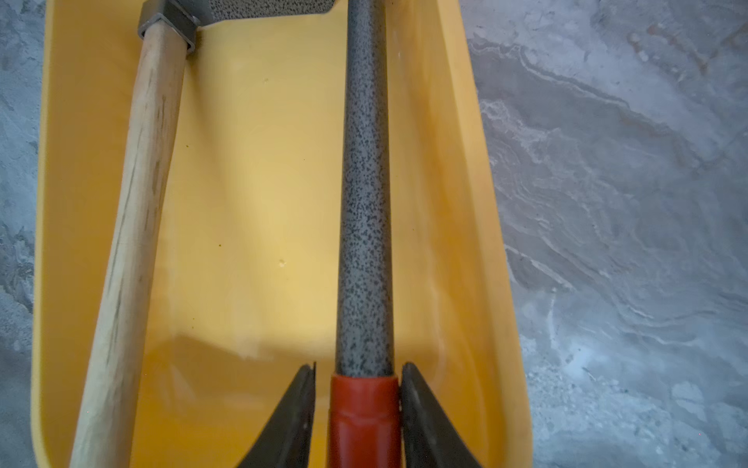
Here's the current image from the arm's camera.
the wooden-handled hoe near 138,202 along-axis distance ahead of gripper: 0.076 meters
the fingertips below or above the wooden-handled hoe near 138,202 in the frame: below
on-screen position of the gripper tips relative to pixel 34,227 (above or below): below
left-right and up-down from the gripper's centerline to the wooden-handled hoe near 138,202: left by 0.127 meters; up by 0.035 meters
